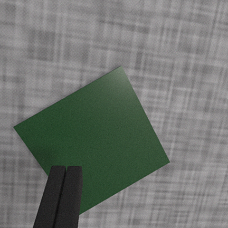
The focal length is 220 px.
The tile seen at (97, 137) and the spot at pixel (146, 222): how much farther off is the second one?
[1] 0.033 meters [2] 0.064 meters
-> [1]
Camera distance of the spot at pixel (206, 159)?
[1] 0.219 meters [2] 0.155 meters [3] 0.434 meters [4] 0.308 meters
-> [1]
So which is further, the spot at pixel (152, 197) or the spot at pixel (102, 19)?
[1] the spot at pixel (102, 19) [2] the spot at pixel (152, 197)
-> [2]
